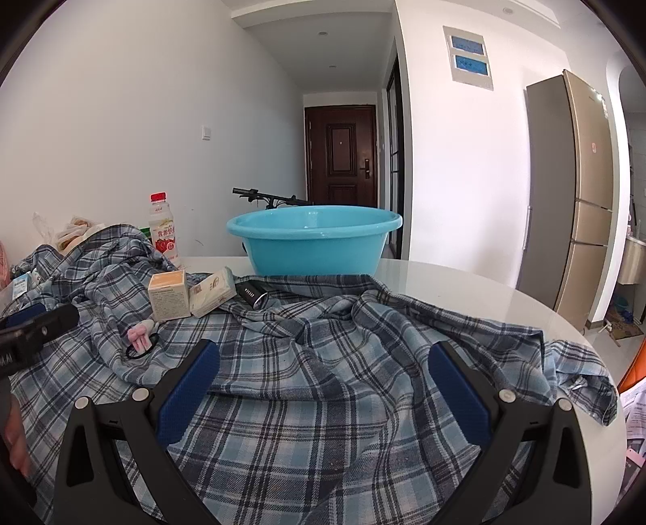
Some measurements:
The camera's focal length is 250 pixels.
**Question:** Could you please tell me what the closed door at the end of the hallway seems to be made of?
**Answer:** It seems to be made of dark brown wood.

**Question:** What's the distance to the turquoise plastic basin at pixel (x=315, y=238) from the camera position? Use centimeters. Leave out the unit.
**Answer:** 29.5

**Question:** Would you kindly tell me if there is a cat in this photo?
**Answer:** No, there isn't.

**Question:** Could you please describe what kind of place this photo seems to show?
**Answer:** It seems to be the inside of a home, with white walls and a hallway.

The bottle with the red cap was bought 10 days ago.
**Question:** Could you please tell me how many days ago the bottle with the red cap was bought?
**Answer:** The bottle with the red cap was bought 10 days ago.

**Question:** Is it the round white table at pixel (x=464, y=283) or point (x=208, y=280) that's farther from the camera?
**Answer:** round white table at pixel (x=464, y=283)

